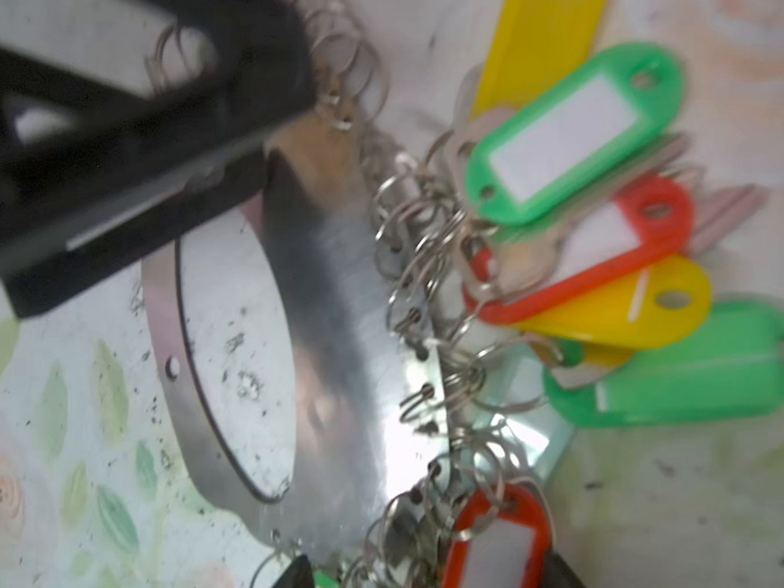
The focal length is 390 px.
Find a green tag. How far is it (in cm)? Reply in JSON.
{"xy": [615, 104], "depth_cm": 8.5}
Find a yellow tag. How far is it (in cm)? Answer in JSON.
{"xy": [645, 309], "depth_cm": 8.1}
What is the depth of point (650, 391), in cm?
8.4
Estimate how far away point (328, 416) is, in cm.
12.5
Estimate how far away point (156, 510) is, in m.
0.162
